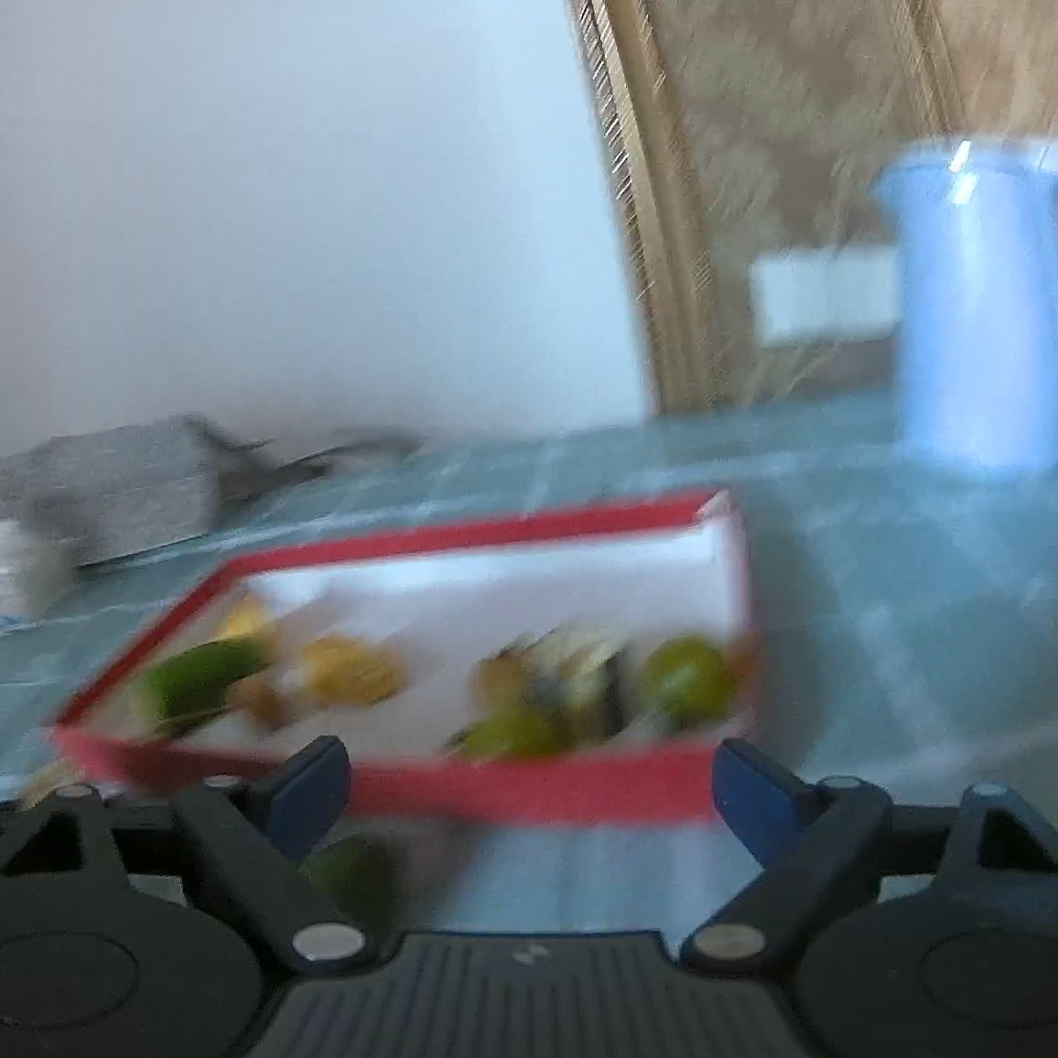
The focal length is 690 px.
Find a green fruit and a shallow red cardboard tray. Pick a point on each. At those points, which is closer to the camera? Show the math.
Green fruit: pixel (688, 679), depth ≈ 22.9 cm
Shallow red cardboard tray: pixel (572, 555), depth ≈ 36.8 cm
Depths: 22.9 < 36.8
Closer to the camera: green fruit
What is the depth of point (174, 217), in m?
0.73
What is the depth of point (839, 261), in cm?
61.4
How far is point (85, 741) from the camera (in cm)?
25.7
